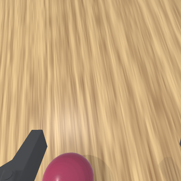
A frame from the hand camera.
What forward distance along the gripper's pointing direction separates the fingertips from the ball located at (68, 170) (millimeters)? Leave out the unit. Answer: 39
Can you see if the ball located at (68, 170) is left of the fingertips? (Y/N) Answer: Y
